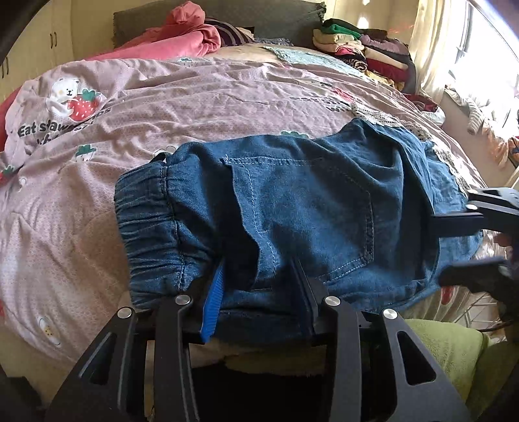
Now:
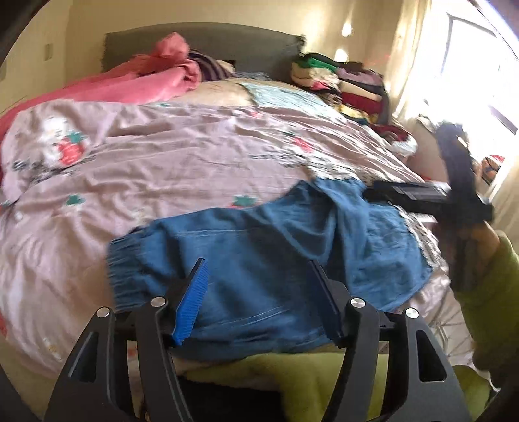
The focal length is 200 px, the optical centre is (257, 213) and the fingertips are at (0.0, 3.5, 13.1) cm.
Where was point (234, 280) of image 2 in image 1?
[301, 222]
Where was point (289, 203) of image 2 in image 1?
[346, 140]
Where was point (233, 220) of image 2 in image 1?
[292, 147]
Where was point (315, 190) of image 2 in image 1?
[372, 130]
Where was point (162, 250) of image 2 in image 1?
[199, 182]
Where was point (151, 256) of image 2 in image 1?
[183, 192]
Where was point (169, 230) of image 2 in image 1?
[209, 156]
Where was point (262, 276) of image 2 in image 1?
[335, 217]
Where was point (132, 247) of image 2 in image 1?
[155, 179]
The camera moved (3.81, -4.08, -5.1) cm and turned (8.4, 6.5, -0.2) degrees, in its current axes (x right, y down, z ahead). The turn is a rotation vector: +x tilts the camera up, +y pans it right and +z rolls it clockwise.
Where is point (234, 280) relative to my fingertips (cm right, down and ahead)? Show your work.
In image 1: (301, 222)
Lens distortion: small
Without the rotation = (301, 222) rotated by (-8.4, -6.5, 0.2) degrees = (278, 251)
Shift in x = 278 − 234 = 44 px
Pixels from centre = 278 − 257 = 21 px
Depth = (focal length × move right − pixels from centre × move ahead) ÷ shift = (200 × 3.81 − 21 × (-5.1)) ÷ 44 = (762 − (-107.1)) ÷ 44 = 869.1 ÷ 44 = 19.8 cm
Right of the camera ≈ -2.4 cm
Down from the camera ≈ 6.9 cm
Offset = (right, down, depth) − fingertips = (-2.4, 6.9, 19.8) − (0.0, 3.5, 13.1) = (-2.4, 3.4, 6.7) cm
Between the fingers? no
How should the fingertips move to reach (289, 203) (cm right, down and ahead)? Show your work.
In image 1: (346, 140)
Lens distortion: too large to triangulate
Estimated depth ≈ 28.6 cm
Right of the camera = (x − centre x) × depth ÷ focal length = (289 − 257) × 28.6 ÷ 200 = 4.6 cm
Down from the camera = (y − centre y) × depth ÷ focal length = (203 − 213) × 28.6 ÷ 200 = -1.4 cm
Offset = (right, down, depth) − fingertips = (4.6, -1.4, 28.6) − (0.0, 3.5, 13.1) = (4.6, -4.9, 15.5) cm
Between the fingers? no
